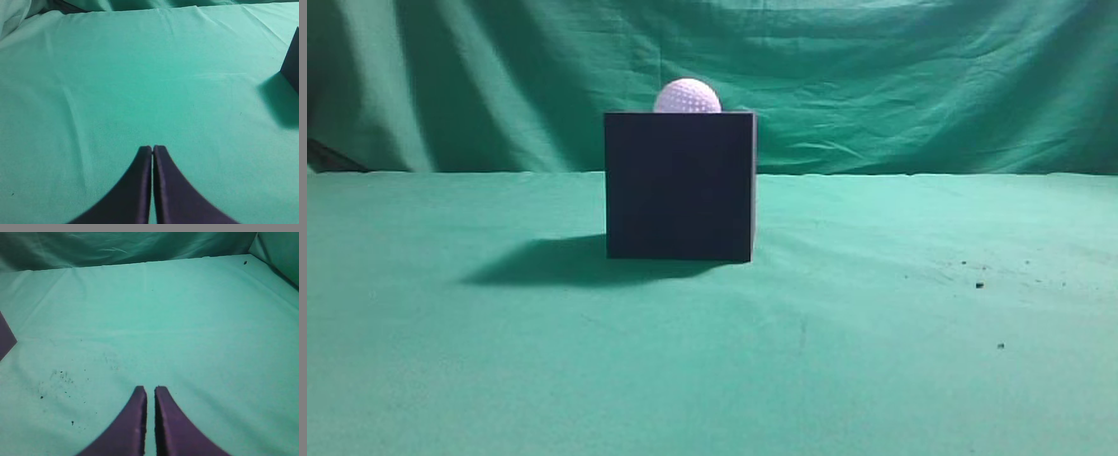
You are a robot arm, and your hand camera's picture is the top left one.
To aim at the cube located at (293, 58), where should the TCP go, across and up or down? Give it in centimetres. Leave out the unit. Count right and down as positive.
(21.7, -1.1)
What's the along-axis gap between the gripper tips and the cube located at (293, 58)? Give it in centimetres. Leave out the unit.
25.9
